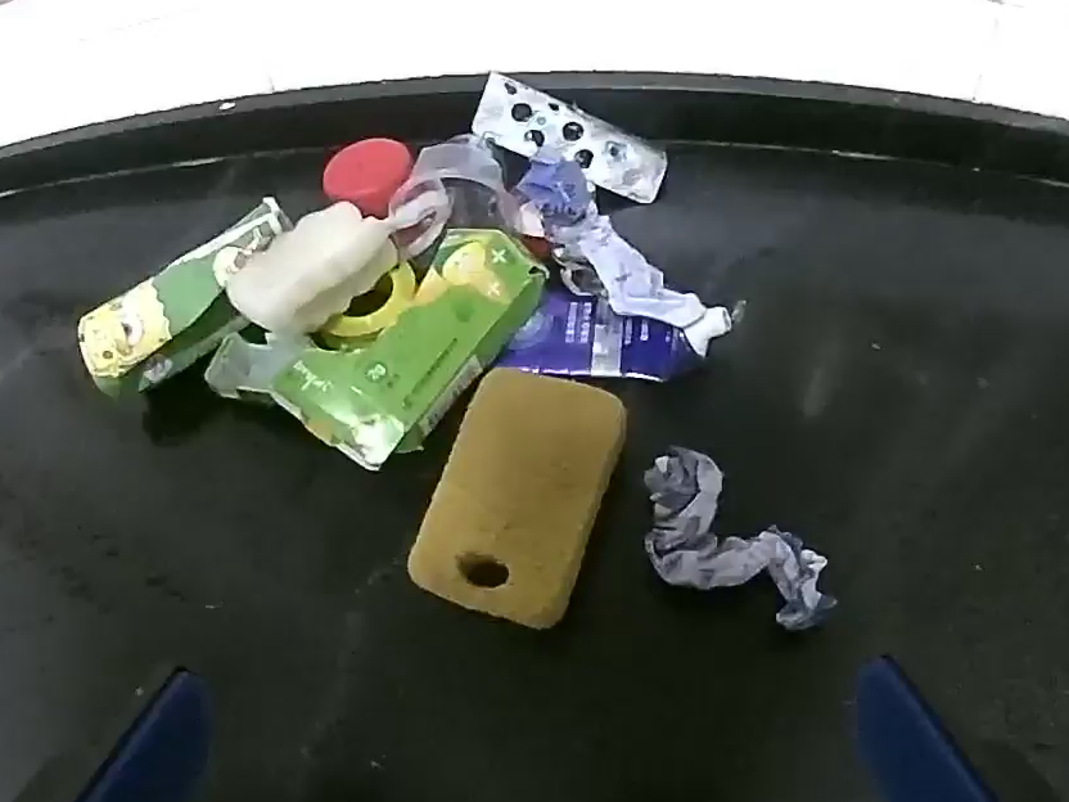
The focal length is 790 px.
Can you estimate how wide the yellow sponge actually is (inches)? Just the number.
2.6

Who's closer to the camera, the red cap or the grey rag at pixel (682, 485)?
grey rag

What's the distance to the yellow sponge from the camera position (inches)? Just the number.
12.2

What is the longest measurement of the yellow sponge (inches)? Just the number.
4.1

